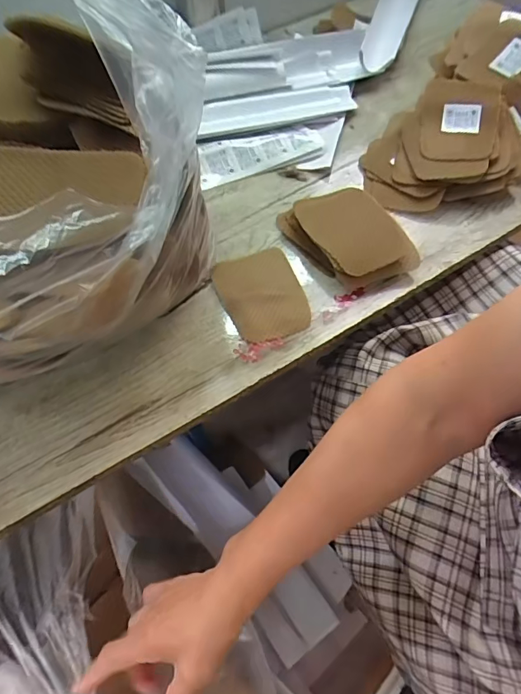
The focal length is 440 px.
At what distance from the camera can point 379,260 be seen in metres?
0.496

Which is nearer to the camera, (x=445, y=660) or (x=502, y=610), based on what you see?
(x=502, y=610)

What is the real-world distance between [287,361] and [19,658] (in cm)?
37.7

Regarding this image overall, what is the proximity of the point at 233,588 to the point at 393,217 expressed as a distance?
45.5 cm

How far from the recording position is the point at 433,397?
0.313 meters

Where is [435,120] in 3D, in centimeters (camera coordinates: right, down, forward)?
(24.1, -31.2, 61.2)

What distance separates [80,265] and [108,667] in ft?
1.025

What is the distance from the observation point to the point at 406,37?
786 millimetres

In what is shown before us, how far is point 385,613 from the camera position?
486 mm

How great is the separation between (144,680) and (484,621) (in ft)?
0.945

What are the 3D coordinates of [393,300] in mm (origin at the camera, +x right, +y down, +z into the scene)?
(150, -52, 497)

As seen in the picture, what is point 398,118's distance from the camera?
62.3 cm

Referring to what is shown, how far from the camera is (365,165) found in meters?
0.618

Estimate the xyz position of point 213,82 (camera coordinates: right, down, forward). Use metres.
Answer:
(-0.073, -0.409, 0.683)

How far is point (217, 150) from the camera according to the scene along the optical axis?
628 mm

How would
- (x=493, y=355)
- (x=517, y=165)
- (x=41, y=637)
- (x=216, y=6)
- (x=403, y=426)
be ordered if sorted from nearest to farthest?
1. (x=493, y=355)
2. (x=403, y=426)
3. (x=41, y=637)
4. (x=517, y=165)
5. (x=216, y=6)

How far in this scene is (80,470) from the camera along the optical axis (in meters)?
0.401

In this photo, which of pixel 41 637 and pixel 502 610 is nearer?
pixel 502 610

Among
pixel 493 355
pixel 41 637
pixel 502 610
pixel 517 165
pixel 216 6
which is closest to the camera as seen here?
pixel 493 355

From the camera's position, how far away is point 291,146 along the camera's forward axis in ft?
2.067

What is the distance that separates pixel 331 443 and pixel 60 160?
1.033 feet

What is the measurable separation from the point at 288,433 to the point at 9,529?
2.108 ft

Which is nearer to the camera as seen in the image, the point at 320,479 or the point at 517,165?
the point at 320,479
